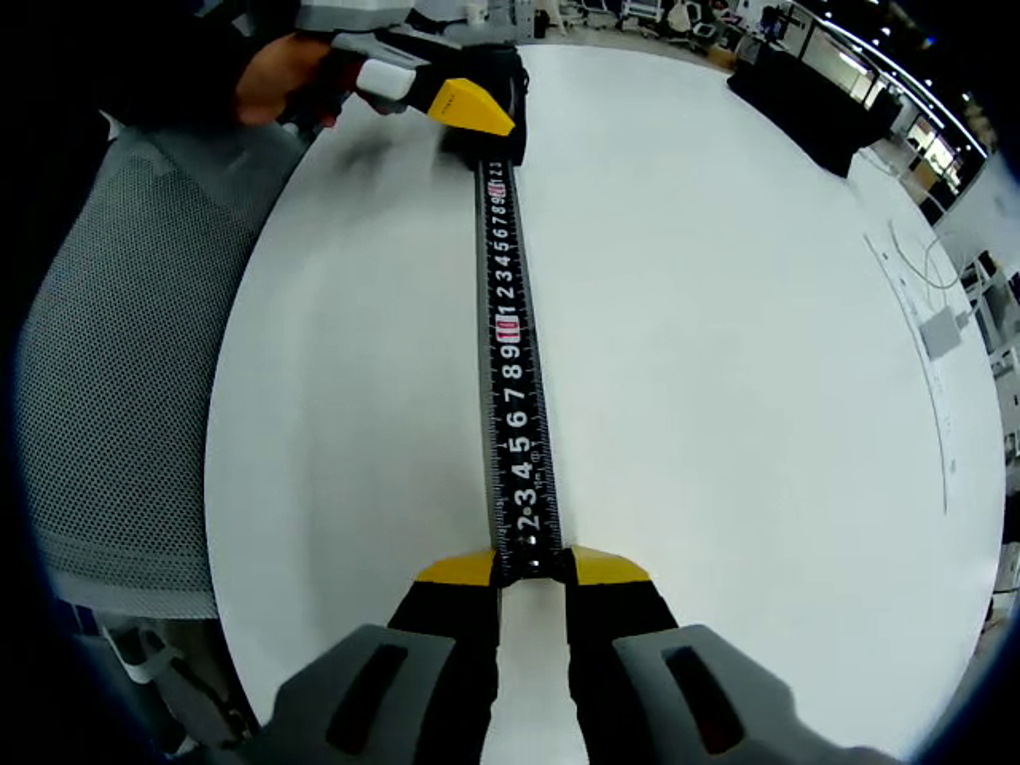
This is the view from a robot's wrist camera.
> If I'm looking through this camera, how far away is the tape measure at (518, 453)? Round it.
Approximately 12 cm.
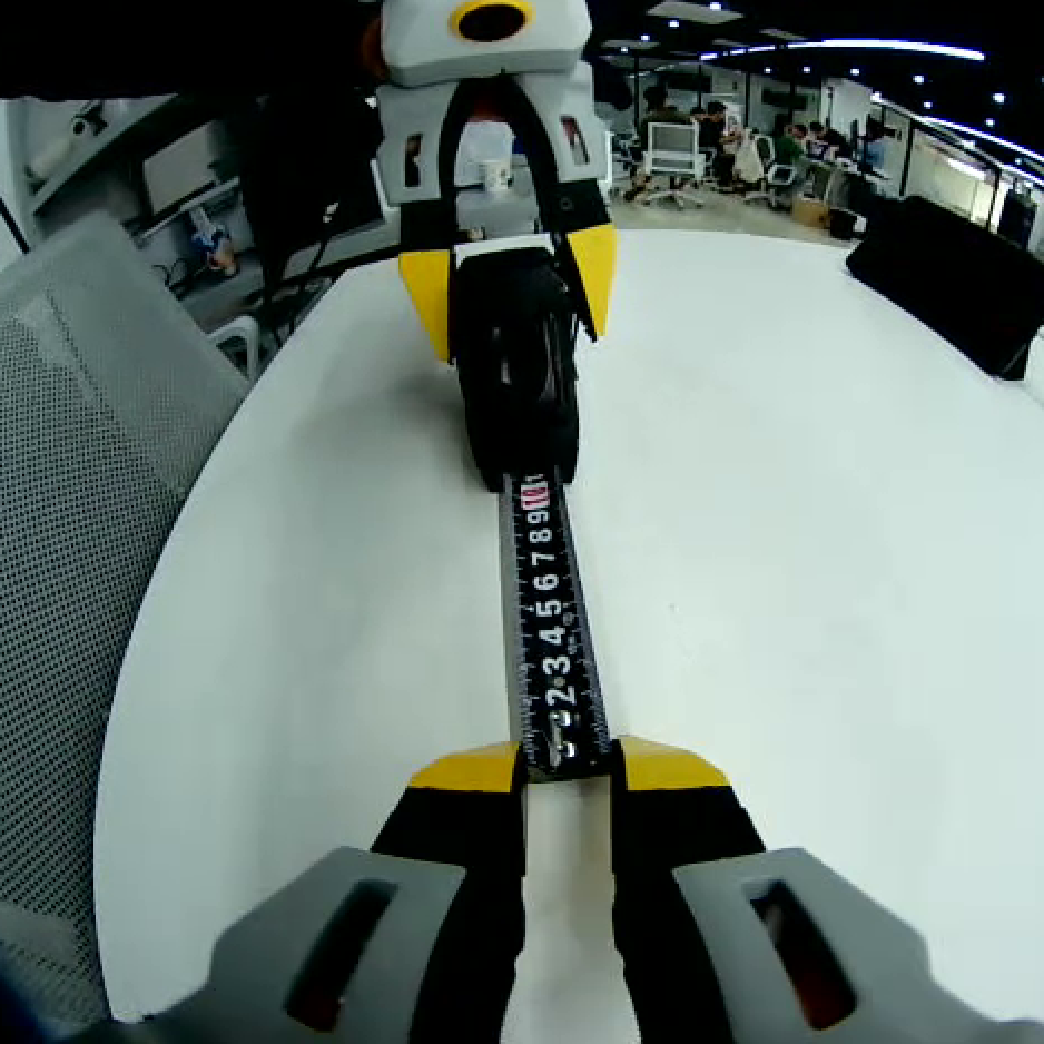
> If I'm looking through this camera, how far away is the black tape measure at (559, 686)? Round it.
Approximately 13 cm.
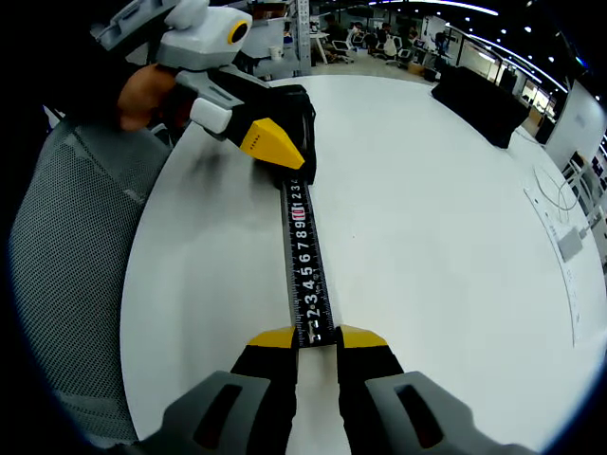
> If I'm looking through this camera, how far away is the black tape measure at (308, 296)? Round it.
Approximately 12 cm.
